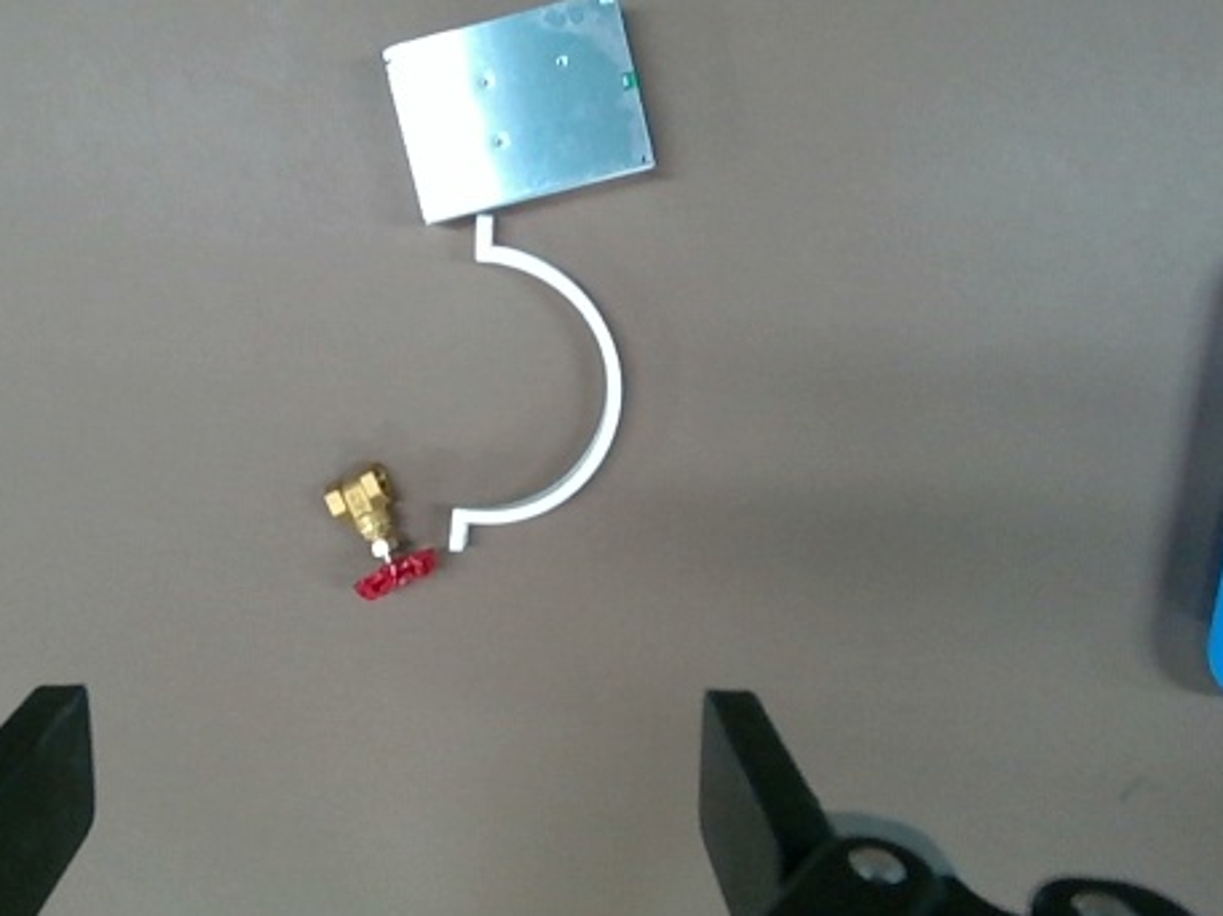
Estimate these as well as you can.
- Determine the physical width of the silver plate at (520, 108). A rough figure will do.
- ~130 mm.
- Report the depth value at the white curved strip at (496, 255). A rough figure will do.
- ~597 mm.
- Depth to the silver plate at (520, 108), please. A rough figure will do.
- ~568 mm.
